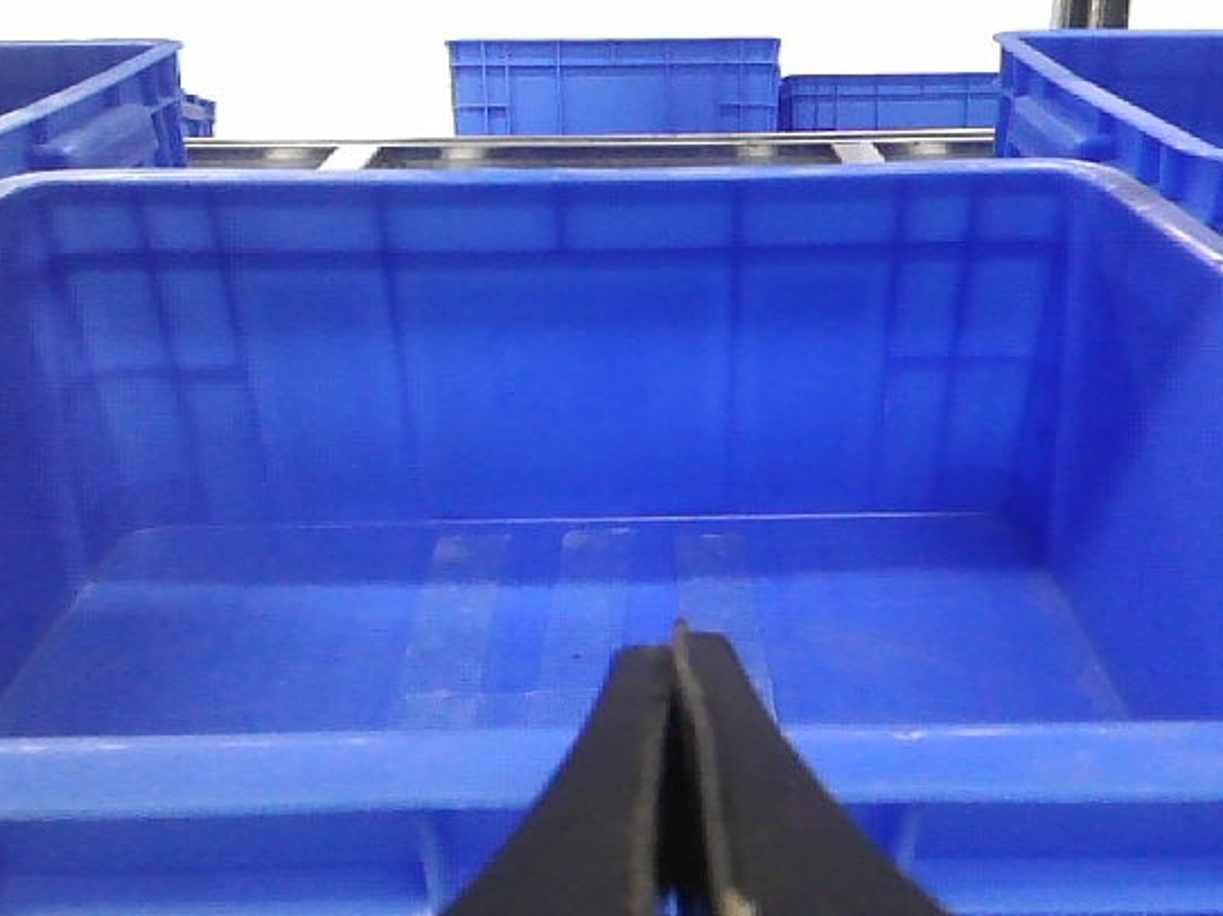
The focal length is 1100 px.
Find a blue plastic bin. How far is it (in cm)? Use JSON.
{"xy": [515, 86], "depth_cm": 125.4}
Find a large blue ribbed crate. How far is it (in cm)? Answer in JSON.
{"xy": [326, 468], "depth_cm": 46.8}
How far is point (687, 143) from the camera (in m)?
1.011
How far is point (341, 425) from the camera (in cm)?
45.9
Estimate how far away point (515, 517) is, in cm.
47.9
